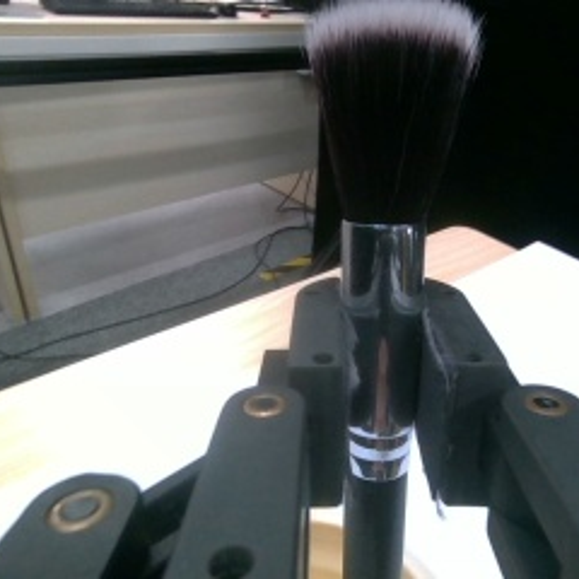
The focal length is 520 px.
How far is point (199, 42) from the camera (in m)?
1.176
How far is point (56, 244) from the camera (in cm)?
148.6
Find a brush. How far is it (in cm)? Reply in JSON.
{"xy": [394, 49], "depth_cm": 7.5}
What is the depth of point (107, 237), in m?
1.586
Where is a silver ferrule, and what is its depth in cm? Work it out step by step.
Pixel: (384, 247)
Edge pixels: (382, 225), (382, 478)
Apparent span = 478 - 225 = 253 px
Real span ≈ 4.5 cm
Distance = focal length · real span / apparent span = 520 · 4.5 / 253 = 9.2 cm
